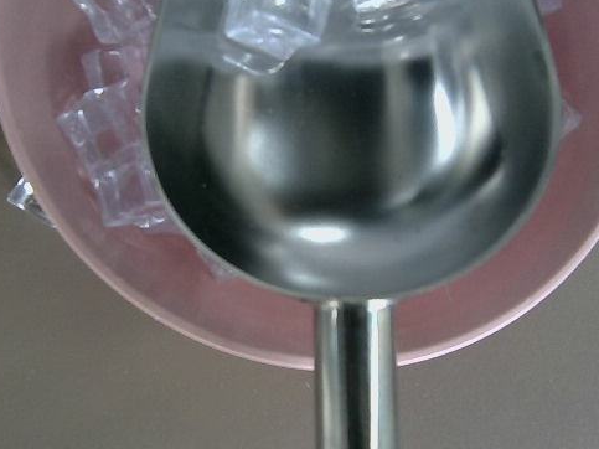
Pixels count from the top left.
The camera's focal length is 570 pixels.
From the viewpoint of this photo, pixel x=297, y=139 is 5.5 in away.
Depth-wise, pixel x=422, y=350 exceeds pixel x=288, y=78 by 1.3 in.
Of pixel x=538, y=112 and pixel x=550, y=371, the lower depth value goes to pixel x=538, y=112.
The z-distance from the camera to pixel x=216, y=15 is 5.7 in.
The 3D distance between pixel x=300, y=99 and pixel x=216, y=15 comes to 1.2 in.
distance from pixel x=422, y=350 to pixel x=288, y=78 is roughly 3.6 in
